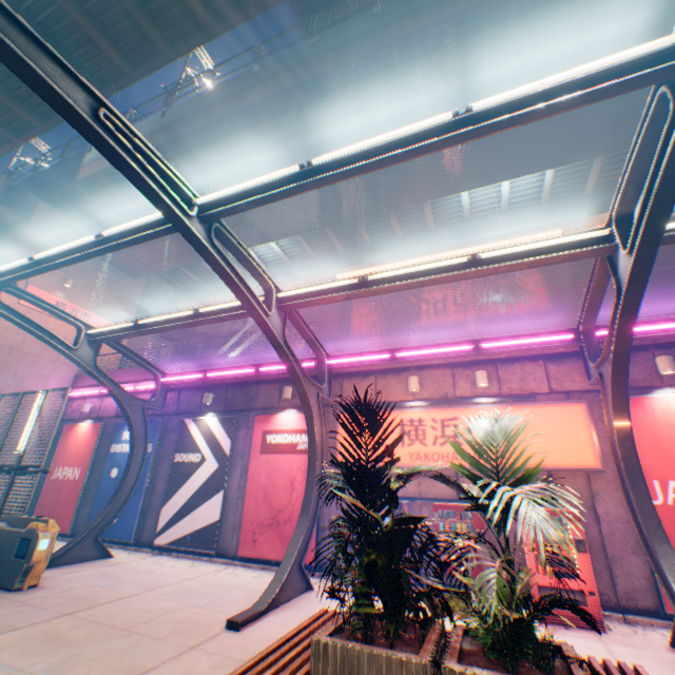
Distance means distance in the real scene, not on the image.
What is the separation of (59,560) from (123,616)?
17.2 ft

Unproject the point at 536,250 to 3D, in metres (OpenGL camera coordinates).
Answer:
(3.87, 1.69, -6.57)

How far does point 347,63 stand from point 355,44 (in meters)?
0.92

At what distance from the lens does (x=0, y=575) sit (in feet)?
25.2

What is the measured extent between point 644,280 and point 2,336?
22.0 metres

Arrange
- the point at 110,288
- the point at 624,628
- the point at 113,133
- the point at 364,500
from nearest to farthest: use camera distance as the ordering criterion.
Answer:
the point at 364,500
the point at 113,133
the point at 624,628
the point at 110,288

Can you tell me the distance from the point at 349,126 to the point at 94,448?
17331 mm

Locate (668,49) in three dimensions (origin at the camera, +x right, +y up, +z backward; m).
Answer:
(3.79, 3.31, -3.87)

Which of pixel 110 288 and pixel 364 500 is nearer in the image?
pixel 364 500

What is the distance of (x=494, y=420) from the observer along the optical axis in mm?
4684

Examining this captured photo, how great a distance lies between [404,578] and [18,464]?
39.0 feet

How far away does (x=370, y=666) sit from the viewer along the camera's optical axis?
323cm

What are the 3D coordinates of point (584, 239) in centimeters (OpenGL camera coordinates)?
(461, 182, -630)

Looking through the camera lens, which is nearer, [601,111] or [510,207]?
[601,111]

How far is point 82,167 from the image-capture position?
1686cm

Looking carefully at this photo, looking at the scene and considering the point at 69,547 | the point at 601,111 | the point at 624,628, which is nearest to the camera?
the point at 624,628

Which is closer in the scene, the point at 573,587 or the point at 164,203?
the point at 164,203

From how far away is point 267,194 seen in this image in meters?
5.68

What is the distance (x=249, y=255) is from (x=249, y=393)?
21.9 ft

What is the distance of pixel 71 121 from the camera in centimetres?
445

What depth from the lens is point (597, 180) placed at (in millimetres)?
15297

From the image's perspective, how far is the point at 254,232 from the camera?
17000mm

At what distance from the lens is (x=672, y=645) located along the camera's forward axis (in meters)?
5.79
